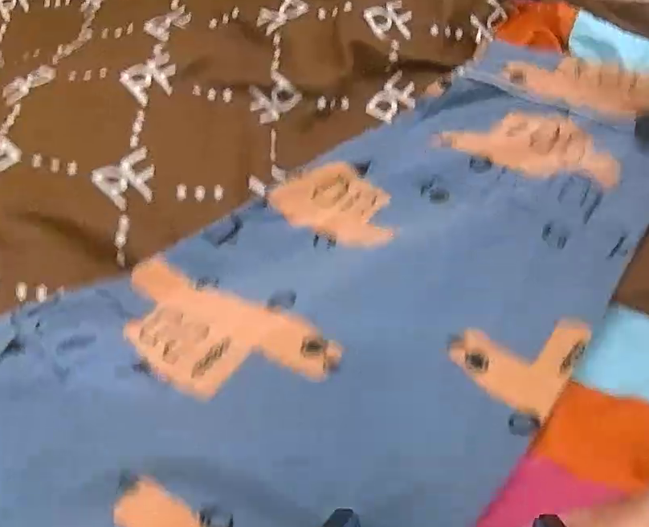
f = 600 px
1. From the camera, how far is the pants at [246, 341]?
20.4 cm
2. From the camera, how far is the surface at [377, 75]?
33.7 cm
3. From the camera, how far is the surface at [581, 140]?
28.5 cm
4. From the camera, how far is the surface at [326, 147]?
31.3 cm
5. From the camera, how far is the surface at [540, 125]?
29.7 cm
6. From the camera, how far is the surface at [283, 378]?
18.9 cm
